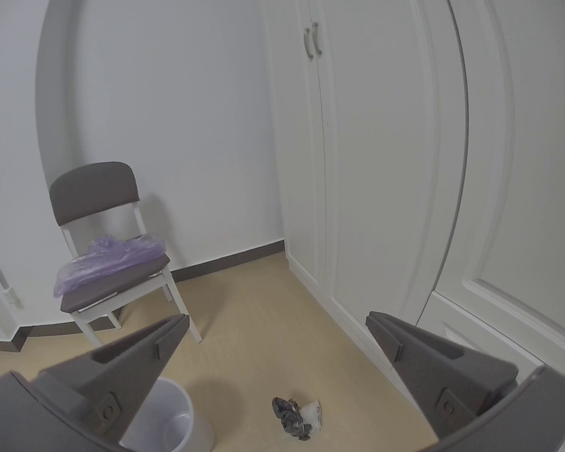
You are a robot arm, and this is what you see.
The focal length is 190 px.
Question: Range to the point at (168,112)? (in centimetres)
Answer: Approximately 79.9 cm.

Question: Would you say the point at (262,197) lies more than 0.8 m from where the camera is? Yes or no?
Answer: yes

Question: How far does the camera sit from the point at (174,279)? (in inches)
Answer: Somewhere near 43.3 in.

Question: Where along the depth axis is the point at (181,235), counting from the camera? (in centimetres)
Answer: 104.6 cm, roughly.

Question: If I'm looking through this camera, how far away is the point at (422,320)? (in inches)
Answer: 14.4 in, roughly.

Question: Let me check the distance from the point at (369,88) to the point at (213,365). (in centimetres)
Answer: My estimate is 101.5 cm.

